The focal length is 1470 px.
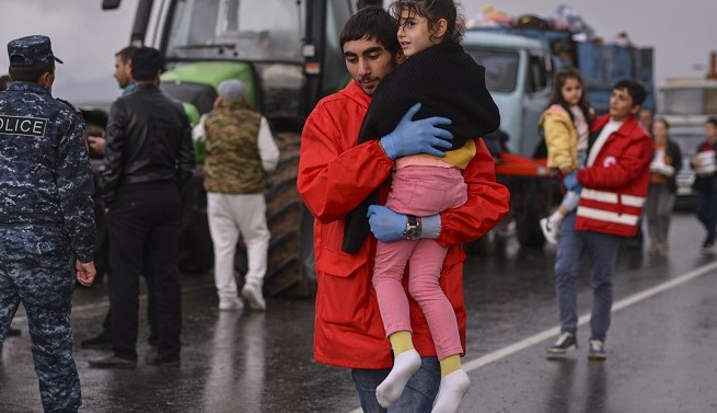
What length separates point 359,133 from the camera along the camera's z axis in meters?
4.85

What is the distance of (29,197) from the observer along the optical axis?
264 inches

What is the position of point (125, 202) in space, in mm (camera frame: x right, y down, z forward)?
(-1502, -28, 9472)

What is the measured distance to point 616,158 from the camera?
398 inches

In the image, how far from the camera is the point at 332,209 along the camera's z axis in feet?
15.6

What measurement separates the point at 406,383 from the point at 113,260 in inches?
196

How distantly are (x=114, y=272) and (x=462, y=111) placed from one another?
5.02 m

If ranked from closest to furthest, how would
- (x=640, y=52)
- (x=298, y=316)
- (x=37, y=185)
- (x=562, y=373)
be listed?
1. (x=37, y=185)
2. (x=562, y=373)
3. (x=298, y=316)
4. (x=640, y=52)

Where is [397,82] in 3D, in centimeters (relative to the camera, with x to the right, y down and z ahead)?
(13, -40, 481)

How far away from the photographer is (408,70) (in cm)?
480

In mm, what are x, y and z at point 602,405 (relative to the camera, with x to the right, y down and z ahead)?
(1418, 1158, 8539)

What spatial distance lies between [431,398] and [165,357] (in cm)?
494

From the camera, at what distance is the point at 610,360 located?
33.3 feet

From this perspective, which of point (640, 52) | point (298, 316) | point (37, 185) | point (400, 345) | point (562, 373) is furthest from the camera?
point (640, 52)

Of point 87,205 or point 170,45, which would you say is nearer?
point 87,205

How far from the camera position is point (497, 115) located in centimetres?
497

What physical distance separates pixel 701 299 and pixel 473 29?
419 inches

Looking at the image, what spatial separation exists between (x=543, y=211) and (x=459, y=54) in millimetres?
14897

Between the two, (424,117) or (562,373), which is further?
(562,373)

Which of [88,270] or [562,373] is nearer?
[88,270]

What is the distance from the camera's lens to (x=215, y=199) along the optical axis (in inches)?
482

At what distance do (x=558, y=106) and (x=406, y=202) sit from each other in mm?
5862

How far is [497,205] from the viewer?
498 cm
